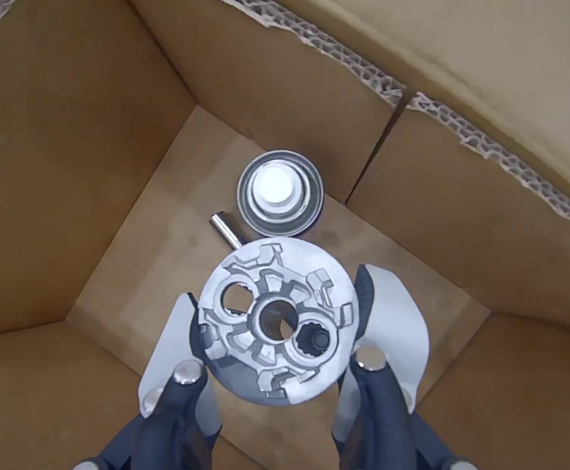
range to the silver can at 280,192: 146 millimeters.
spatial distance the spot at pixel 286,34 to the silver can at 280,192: 60 millimeters.
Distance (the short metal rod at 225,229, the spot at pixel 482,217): 175 millimeters.
